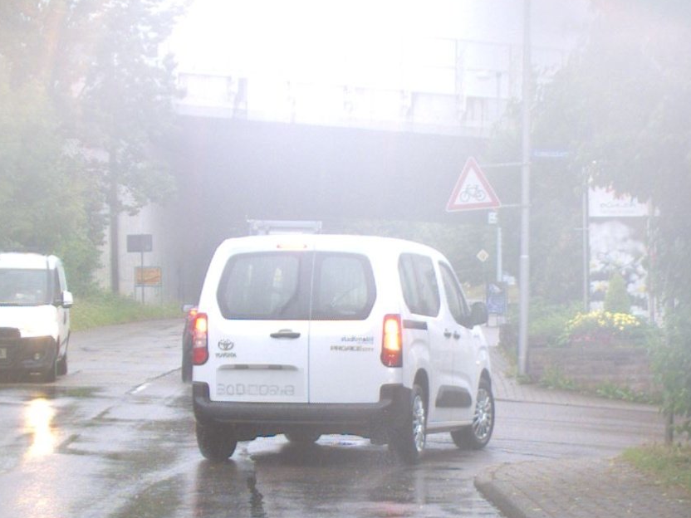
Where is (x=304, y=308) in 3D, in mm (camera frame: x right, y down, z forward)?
(-316, 380, 21881)

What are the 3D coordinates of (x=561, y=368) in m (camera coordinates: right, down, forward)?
(2.92, 1.48, 38.48)

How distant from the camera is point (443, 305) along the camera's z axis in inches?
861

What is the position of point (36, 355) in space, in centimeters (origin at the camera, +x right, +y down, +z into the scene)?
(-420, 130, 3855)

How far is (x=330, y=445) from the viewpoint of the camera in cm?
2199

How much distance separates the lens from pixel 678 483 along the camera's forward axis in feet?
58.6

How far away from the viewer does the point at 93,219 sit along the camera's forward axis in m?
75.9

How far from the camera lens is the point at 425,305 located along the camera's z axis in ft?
71.9

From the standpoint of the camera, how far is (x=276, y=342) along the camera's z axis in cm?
2195

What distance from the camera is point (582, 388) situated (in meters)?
37.2

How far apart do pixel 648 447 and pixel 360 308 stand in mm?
2514

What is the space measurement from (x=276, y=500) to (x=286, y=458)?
61cm

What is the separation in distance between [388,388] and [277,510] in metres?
1.28

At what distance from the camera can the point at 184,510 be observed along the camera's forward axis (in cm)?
2193

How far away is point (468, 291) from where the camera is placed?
932 inches
